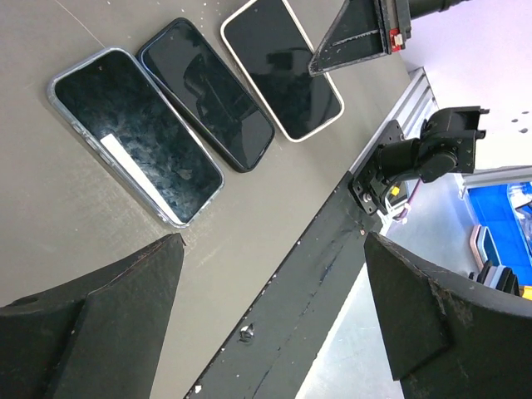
How far in front of the end effector tip, along its axis, is the black phone @ 267,41? -> 29.4 cm
sideways offset the black phone @ 267,41 vs gripper -> left by 0.7 cm
